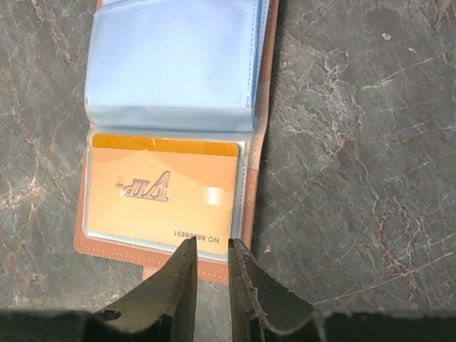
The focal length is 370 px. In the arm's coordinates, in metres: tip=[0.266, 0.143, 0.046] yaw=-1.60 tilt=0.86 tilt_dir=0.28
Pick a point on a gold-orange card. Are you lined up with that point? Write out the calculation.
Gold-orange card: at (161, 179)
Where the gripper would land if lowered straight down: (231, 234)
Offset right in the picture ≈ -0.039 m
Offset up in the picture ≈ 0.027 m
Picture right, in the arm's axes = (cos(yaw), sin(yaw)) = (cos(-1.60), sin(-1.60)) = (-0.029, -1.000)
Picture up, in the arm's axes = (-sin(yaw), cos(yaw)) = (1.000, -0.029)
Move = offset right * picture right + offset up * picture up = -0.039 * (-0.029, -1.000) + 0.027 * (1.000, -0.029) = (0.028, 0.038) m
Target = tip + move = (0.266, 0.143) + (0.028, 0.038) = (0.294, 0.181) m
Length of the move = sqrt(0.028^2 + 0.038^2) = 0.047 m
Lined up (within 0.02 m)? 0.047 >= 0.02, so no
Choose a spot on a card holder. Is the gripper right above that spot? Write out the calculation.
Card holder: at (176, 48)
Where the gripper would land if lowered straight down: (231, 234)
Offset right in the picture ≈ -0.027 m
Offset up in the picture ≈ 0.089 m
Picture right, in the arm's axes = (cos(yaw), sin(yaw)) = (cos(-1.60), sin(-1.60)) = (-0.029, -1.000)
Picture up, in the arm's axes = (-sin(yaw), cos(yaw)) = (1.000, -0.029)
Move = offset right * picture right + offset up * picture up = -0.027 * (-0.029, -1.000) + 0.089 * (1.000, -0.029) = (0.090, 0.024) m
Target = tip + move = (0.266, 0.143) + (0.090, 0.024) = (0.356, 0.167) m
Length of the move = sqrt(0.090^2 + 0.024^2) = 0.093 m
Lined up (within 0.02 m)? 0.093 >= 0.02, so no
